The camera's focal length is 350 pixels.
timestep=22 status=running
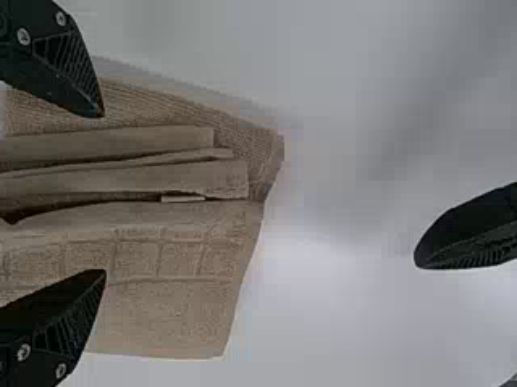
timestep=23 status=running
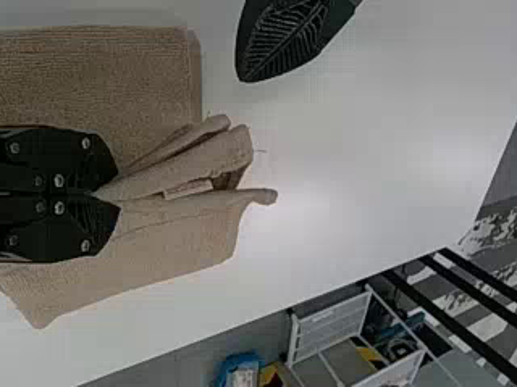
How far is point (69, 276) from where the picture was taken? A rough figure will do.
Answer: 286mm.
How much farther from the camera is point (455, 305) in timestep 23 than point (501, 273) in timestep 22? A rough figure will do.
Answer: 2722mm.
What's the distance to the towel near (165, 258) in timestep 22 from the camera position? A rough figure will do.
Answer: 268mm.
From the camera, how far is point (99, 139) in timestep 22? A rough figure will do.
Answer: 225mm.
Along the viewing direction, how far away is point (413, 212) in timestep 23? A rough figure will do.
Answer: 534mm.
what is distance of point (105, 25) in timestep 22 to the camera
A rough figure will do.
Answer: 198mm.
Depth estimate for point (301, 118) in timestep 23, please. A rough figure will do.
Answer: 359mm.
